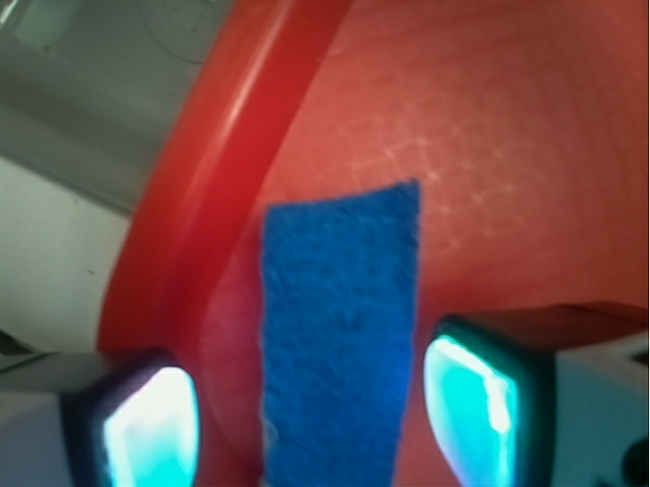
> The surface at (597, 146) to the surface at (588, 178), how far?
0.5 in
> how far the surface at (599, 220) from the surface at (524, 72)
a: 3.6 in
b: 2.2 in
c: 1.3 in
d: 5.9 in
b
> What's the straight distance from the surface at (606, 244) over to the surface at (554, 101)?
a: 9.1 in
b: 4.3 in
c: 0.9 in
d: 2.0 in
d
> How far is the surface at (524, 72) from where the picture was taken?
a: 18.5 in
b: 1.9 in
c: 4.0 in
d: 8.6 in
c
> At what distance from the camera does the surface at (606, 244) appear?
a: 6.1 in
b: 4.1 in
b
